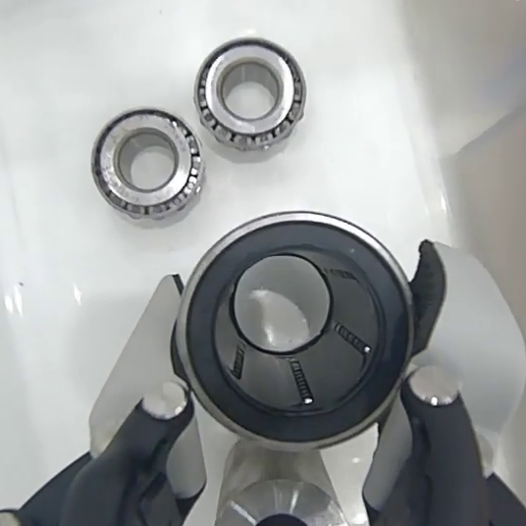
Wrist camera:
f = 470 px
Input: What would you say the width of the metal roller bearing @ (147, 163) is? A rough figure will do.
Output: approx. 0.04 m
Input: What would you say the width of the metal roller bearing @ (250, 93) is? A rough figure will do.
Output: approx. 0.04 m
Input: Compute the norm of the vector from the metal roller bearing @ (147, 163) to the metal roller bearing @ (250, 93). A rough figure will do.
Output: approx. 0.04 m
